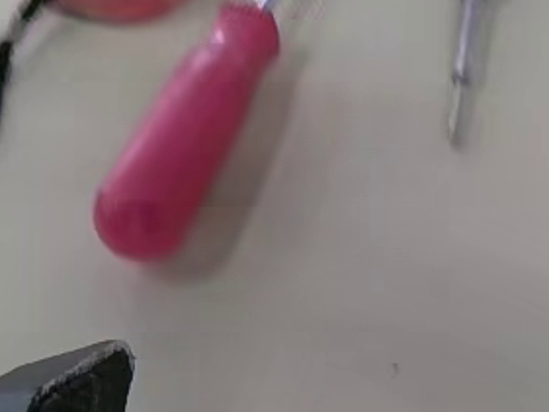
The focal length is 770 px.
Of the point at 63,75 and the point at 317,159, the more remote from the camera is the point at 63,75.
In camera coordinates, the point at 110,270 has a depth of 193 mm.
Seen from the camera, the point at 297,266 lies at a depth of 184 mm.
The distance between the lens and the point at 256,159 is 207 mm.
Judging by eye, the point at 139,147 is 195 mm from the camera.
The point at 233,86 lies at a distance from the point at 110,270 of about 60 mm.
